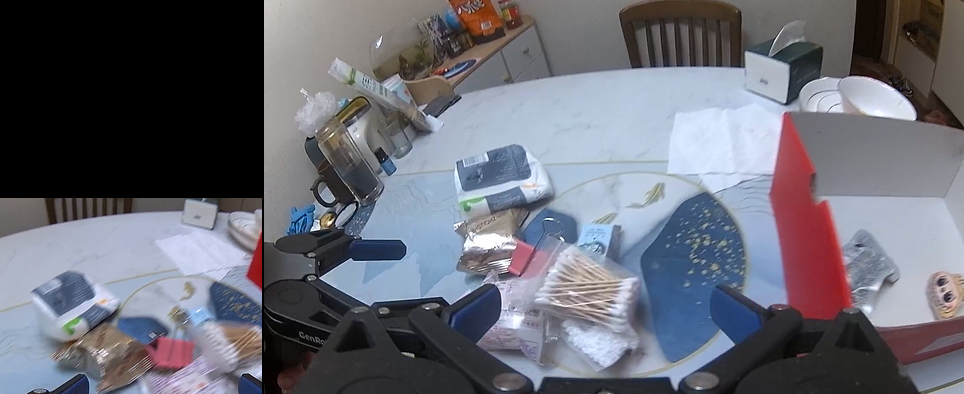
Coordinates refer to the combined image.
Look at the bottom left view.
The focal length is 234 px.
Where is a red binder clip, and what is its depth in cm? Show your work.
Location: (171, 351)
Edges: (167, 368), (171, 338)
Apparent size = sqrt((171 - 167)^2 + (368 - 338)^2) = 30 px
Physical size ≈ 3.4 cm
Distance = focal length * physical size / apparent size = 234 * 3.4 / 30 = 26.5 cm
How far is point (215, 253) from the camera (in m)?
0.481
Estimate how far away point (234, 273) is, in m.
0.439
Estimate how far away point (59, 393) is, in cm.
10.0
